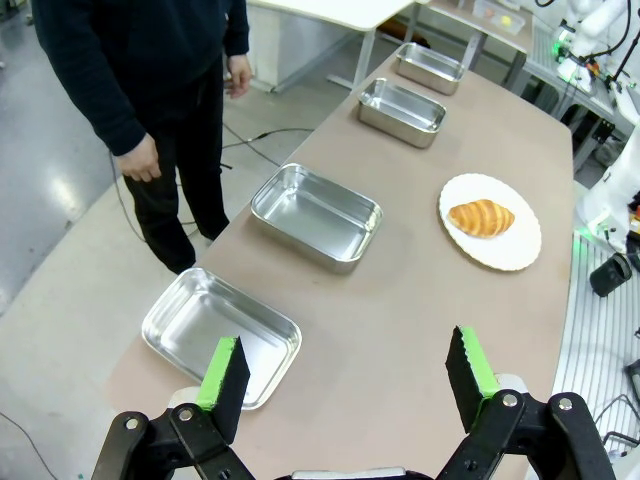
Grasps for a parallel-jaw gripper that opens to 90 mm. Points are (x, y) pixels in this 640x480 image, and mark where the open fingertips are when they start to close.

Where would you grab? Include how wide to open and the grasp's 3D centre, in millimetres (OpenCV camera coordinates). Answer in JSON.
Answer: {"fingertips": [[248, 194], [279, 207]], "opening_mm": 56, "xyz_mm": [-89, -71, 574]}

